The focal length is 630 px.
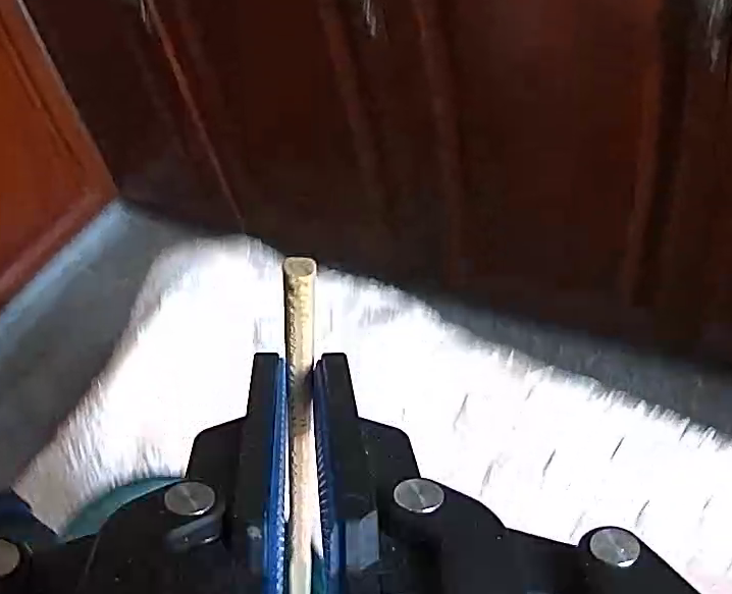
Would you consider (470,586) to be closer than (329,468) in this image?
Yes

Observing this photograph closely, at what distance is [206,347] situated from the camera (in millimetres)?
397

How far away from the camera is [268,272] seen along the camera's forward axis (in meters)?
0.410

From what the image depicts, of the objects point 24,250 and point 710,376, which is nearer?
point 710,376

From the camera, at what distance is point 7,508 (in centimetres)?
16.7

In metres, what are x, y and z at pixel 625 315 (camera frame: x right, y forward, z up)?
(0.386, 0.880, -0.036)

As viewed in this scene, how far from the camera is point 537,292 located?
0.944 m

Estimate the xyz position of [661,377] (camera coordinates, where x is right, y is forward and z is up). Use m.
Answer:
(0.454, 0.888, -0.133)

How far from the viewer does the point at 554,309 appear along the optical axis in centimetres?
95.3

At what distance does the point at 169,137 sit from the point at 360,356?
88.8 cm

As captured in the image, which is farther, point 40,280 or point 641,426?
point 40,280

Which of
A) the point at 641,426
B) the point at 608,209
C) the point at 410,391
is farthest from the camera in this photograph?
the point at 608,209

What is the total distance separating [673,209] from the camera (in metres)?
0.702

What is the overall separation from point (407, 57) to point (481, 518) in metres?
0.723

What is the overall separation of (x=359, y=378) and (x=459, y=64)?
48.5 cm

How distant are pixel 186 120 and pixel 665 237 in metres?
0.797

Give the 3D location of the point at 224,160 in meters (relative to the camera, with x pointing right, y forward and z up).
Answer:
(-0.250, 1.080, 0.242)

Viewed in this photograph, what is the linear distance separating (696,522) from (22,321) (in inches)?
53.46

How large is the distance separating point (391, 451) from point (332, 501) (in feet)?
0.052

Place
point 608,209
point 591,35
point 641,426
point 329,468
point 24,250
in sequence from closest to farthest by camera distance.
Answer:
point 329,468
point 641,426
point 591,35
point 608,209
point 24,250

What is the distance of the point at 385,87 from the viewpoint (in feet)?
2.565

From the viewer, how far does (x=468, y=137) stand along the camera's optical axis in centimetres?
78.2

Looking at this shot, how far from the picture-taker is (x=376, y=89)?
791 millimetres
